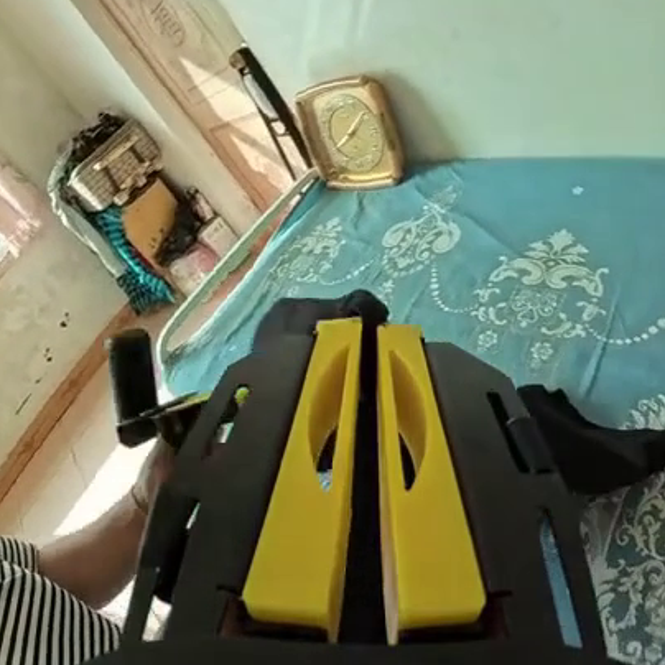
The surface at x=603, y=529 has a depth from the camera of 0.508 metres.
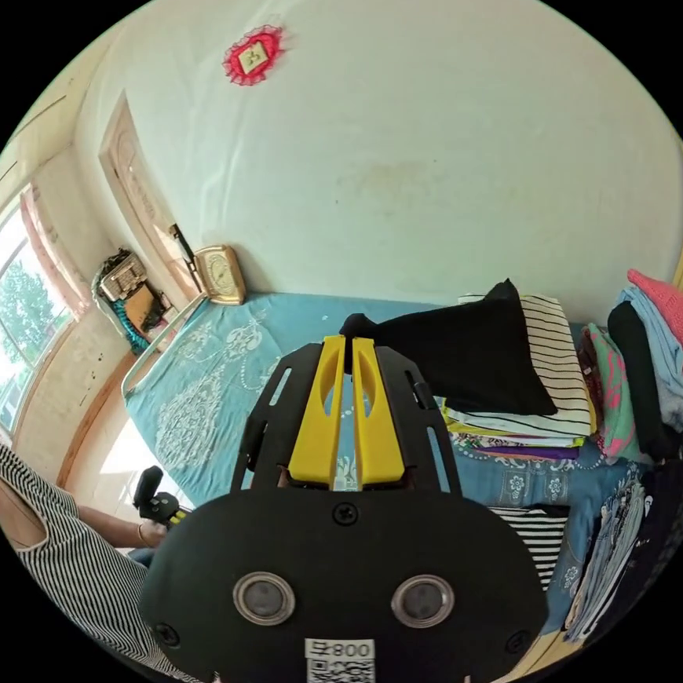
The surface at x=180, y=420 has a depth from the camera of 0.761 metres.
